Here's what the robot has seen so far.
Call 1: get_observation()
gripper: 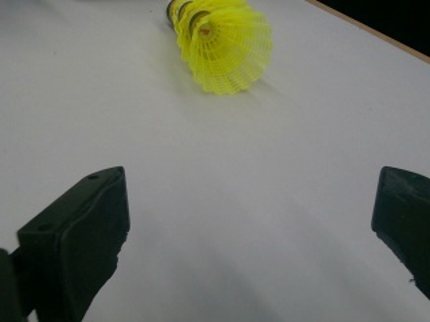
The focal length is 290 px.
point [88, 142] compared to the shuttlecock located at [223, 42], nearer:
point [88, 142]
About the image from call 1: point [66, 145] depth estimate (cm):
16.8
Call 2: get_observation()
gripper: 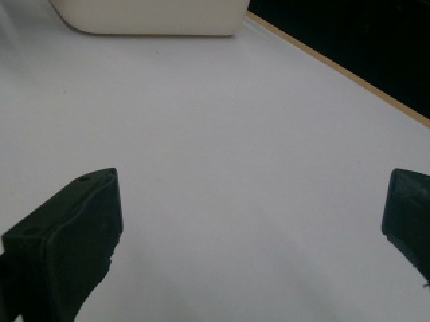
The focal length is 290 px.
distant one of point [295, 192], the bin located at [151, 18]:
bin located at [151, 18]
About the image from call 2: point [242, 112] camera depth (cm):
28.4
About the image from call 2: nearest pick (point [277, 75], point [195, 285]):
point [195, 285]
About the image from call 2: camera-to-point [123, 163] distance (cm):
19.9
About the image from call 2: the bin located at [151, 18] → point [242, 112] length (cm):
16.5
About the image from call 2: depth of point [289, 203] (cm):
20.8
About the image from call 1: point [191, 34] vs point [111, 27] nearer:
point [191, 34]
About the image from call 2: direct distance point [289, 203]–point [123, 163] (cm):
11.9
